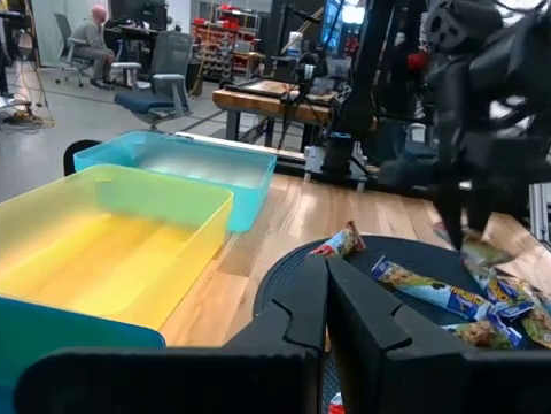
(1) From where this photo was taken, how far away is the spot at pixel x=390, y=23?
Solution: approximately 622 millimeters
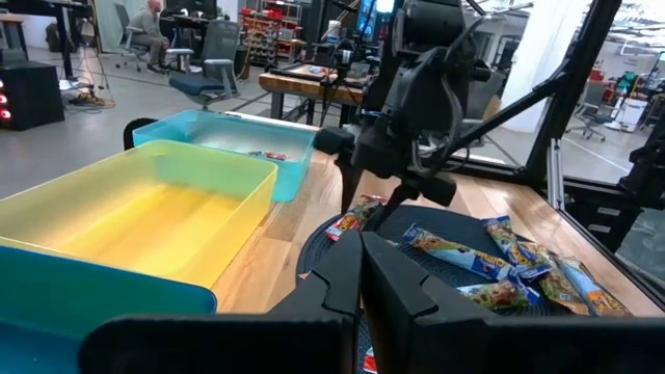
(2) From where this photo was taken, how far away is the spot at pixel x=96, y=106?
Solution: approximately 3600 millimeters
